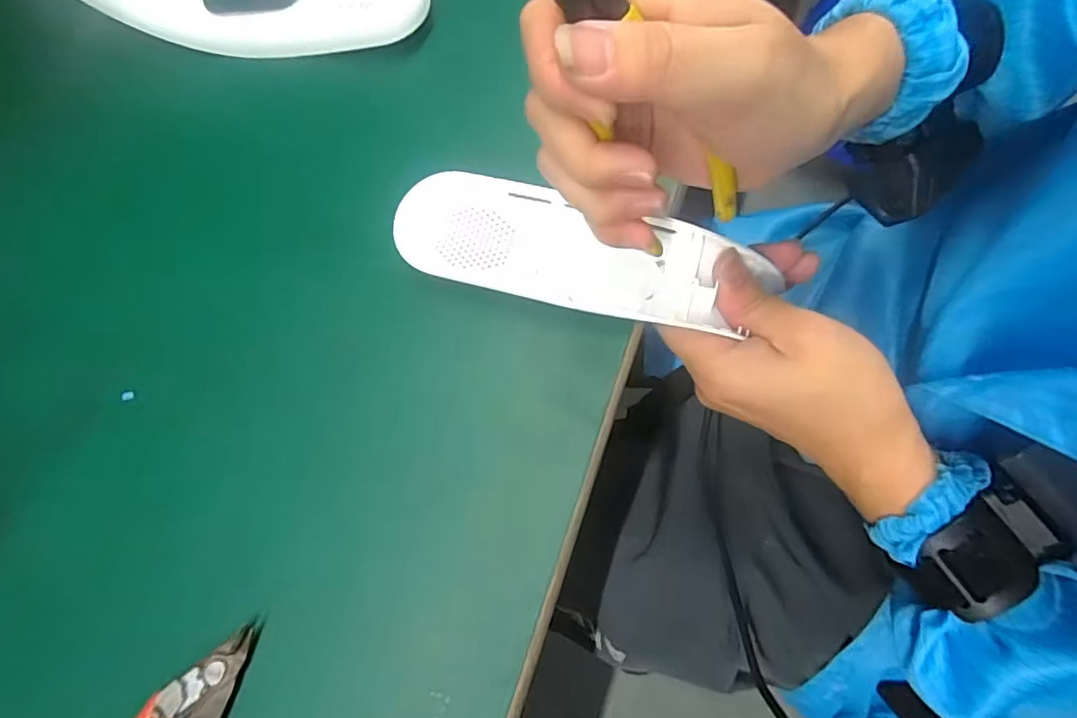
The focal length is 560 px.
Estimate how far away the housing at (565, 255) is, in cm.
26.5
